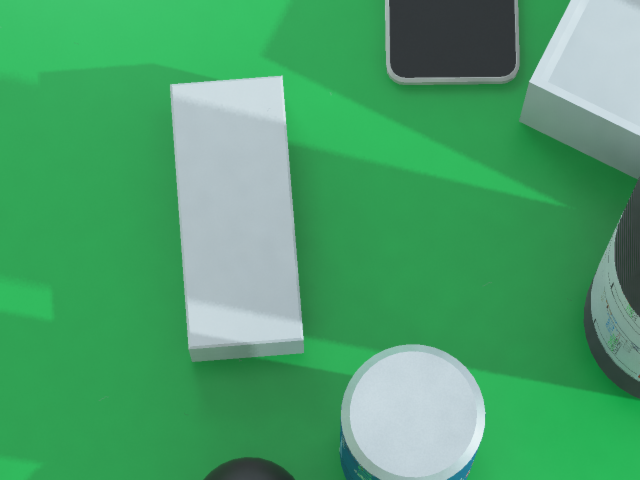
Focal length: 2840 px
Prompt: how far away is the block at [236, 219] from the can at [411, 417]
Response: 16 centimetres

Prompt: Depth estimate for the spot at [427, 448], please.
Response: 129 centimetres

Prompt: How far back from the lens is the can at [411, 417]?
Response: 129 centimetres

